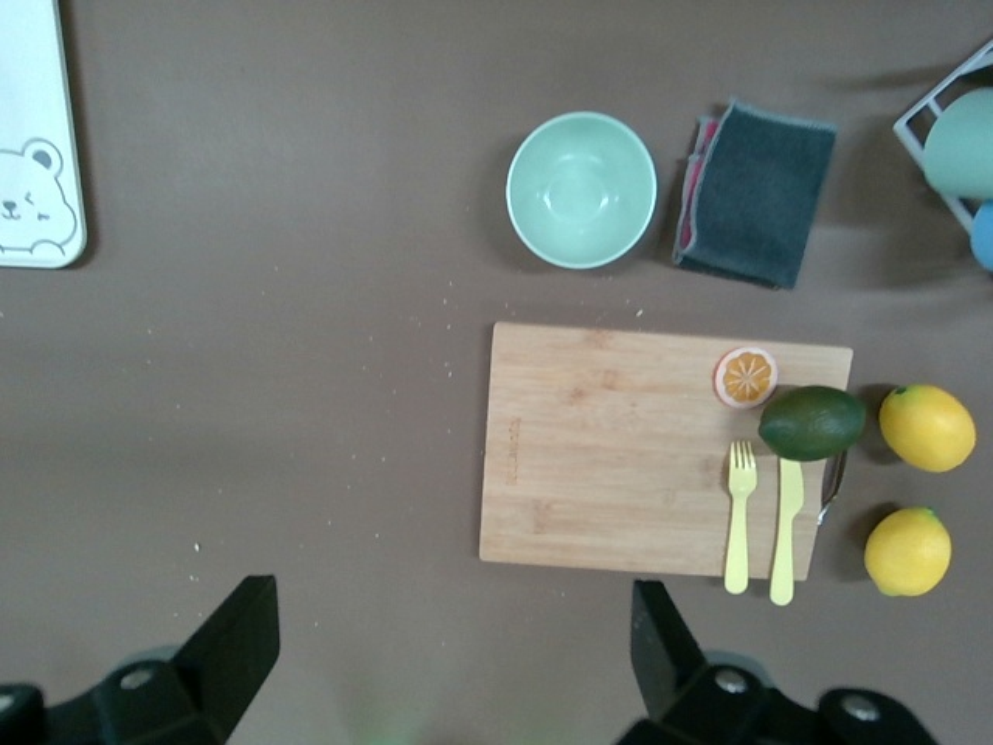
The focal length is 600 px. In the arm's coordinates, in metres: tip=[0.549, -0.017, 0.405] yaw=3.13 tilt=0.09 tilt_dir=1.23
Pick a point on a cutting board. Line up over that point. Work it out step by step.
Cutting board: at (612, 433)
Spot straight below the gripper: (496, 354)
Error right in the image ≈ 0.107 m
Error up in the image ≈ -0.076 m
Image right, in the arm's axes = (cos(yaw), sin(yaw)) = (cos(3.13), sin(3.13)) = (-1.000, 0.012)
Image up, in the arm's axes = (-sin(yaw), cos(yaw)) = (-0.012, -1.000)
Move = error right × image right + error up × image up = 0.107 × (-1.000, 0.012) + (-0.076) × (-0.012, -1.000) = (-0.106, 0.077) m
Target = tip + move = (0.549, -0.017) + (-0.106, 0.077) = (0.443, 0.060) m
Distance to move = √((-0.106)² + 0.077²) = 0.131 m
Lined up already (within 0.02 m)? 0.131 ≥ 0.02, so no
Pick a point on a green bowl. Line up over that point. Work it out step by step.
Green bowl: at (581, 179)
Spot straight below the gripper: (496, 354)
Error right in the image ≈ 0.075 m
Error up in the image ≈ 0.152 m
Image right, in the arm's axes = (cos(yaw), sin(yaw)) = (cos(3.13), sin(3.13)) = (-1.000, 0.012)
Image up, in the arm's axes = (-sin(yaw), cos(yaw)) = (-0.012, -1.000)
Move = error right × image right + error up × image up = 0.075 × (-1.000, 0.012) + 0.152 × (-0.012, -1.000) = (-0.077, -0.151) m
Target = tip + move = (0.549, -0.017) + (-0.077, -0.151) = (0.472, -0.168) m
Distance to move = √((-0.077)² + (-0.151)²) = 0.169 m
Lined up already (within 0.02 m)? 0.169 ≥ 0.02, so no
